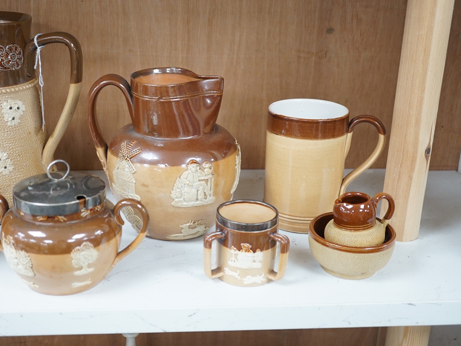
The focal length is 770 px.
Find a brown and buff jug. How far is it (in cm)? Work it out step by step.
Pixel: (170, 150)
Endpoints: (148, 69), (192, 237)
Span in the image = √((192 - 148)² + (237 - 69)²) = 174 px
True span ≈ 18.1 cm
Distance from the camera = focal length × true span / span in the image = 770 × 18.1 / 174 = 80.1 cm
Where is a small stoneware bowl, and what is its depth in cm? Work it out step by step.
Pixel: (347, 254)
Endpoints: (308, 240), (388, 261)
Span in the image = √((388 - 308)² + (261 - 240)²) = 83 px
True span ≈ 8.2 cm
Distance from the camera = focal length × true span / span in the image = 770 × 8.2 / 83 = 76.1 cm
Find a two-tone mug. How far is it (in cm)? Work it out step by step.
Pixel: (310, 157)
Endpoints: (285, 229), (329, 101)
Span in the image = √((329 - 285)² + (229 - 101)²) = 135 px
True span ≈ 14.8 cm
Distance from the camera = focal length × true span / span in the image = 770 × 14.8 / 135 = 84.4 cm
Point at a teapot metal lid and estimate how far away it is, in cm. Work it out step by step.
Pixel: (59, 192)
Endpoints: (13, 196), (105, 188)
Span in the image = √((105 - 13)² + (196 - 188)²) = 92 px
True span ≈ 8.6 cm
Distance from the camera = focal length × true span / span in the image = 770 × 8.6 / 92 = 72.0 cm
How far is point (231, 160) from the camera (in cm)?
81.9
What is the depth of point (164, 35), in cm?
95.7
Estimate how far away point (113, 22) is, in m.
0.946
